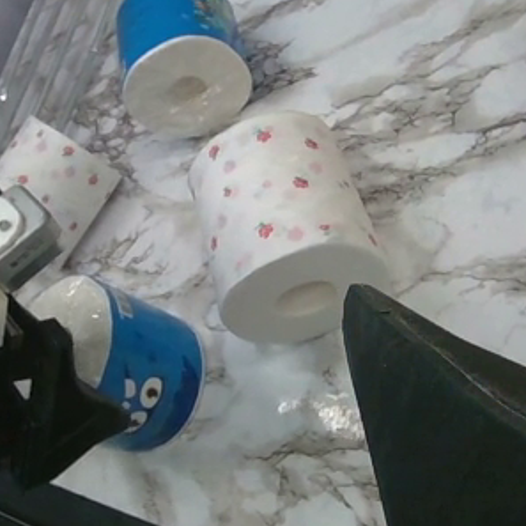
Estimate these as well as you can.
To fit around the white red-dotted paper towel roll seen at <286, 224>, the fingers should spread 98 mm.
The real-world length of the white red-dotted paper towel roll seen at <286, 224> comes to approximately 150 mm.
